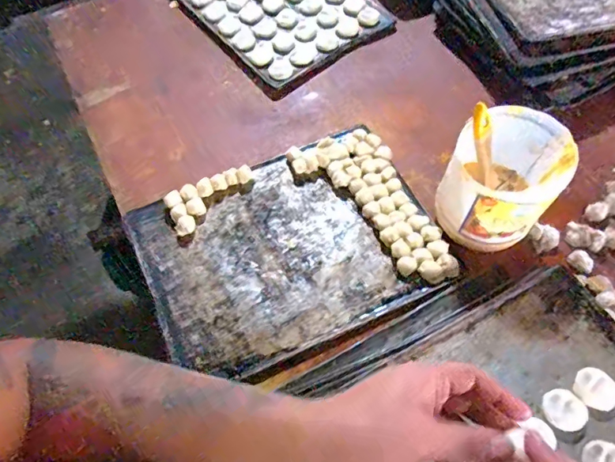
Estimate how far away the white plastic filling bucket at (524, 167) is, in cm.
63.1
